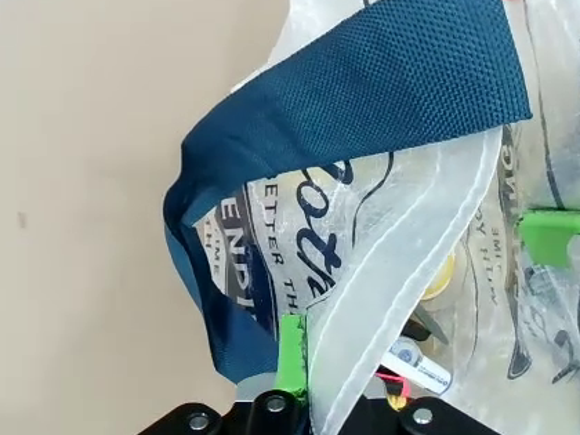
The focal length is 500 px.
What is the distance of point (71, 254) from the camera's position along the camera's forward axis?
1.181 ft

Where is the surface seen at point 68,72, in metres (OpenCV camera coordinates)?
(-0.175, -0.113, 0.356)

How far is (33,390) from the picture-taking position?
0.358 m

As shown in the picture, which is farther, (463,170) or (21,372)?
(21,372)

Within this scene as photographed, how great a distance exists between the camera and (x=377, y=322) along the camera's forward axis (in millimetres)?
108

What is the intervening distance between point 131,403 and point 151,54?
27.3cm

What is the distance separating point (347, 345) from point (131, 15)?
1.115 feet

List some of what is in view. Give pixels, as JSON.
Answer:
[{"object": "strap", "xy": [368, 86]}]

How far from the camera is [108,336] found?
0.364 metres

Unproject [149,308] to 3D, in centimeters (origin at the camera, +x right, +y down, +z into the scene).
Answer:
(-10.7, 6.9, 36.8)

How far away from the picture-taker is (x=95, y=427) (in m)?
0.364

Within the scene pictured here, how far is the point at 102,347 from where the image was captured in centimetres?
36.4

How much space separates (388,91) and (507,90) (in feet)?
0.090

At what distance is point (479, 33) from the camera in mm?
92

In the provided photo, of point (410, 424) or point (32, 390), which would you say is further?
point (32, 390)

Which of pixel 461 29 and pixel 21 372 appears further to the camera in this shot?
pixel 21 372

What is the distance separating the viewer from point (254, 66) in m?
0.371

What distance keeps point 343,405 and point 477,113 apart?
70mm
